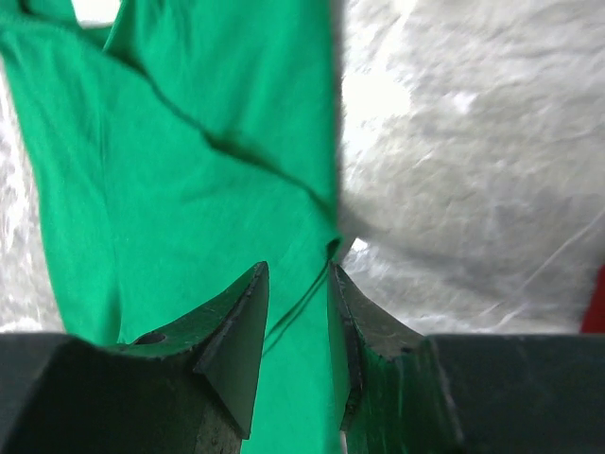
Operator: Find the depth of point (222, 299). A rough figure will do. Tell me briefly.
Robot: Around 10 centimeters.
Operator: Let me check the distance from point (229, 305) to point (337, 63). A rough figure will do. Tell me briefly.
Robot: roughly 11 centimeters
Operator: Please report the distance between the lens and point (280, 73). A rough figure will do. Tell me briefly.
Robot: The depth is 16 centimeters.
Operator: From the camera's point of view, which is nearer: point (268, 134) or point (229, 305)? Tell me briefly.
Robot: Should be point (229, 305).
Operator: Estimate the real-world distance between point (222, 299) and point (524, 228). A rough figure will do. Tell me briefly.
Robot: About 11 centimeters, straight-line.
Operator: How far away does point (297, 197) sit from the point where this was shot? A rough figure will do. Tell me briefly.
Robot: I'd estimate 17 centimeters.
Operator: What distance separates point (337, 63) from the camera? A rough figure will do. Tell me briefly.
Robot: 15 centimeters from the camera.
